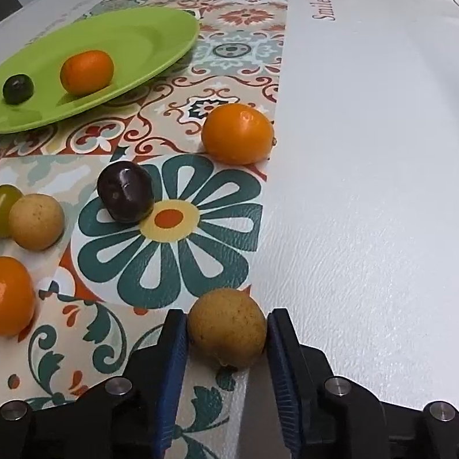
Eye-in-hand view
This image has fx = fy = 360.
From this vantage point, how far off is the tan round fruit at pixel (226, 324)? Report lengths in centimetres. 10.6 centimetres
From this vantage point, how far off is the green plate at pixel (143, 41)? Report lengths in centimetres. 29.1 centimetres
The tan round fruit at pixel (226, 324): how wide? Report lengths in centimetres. 2.6 centimetres
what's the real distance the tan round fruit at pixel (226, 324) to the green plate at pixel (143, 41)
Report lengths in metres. 0.282 metres
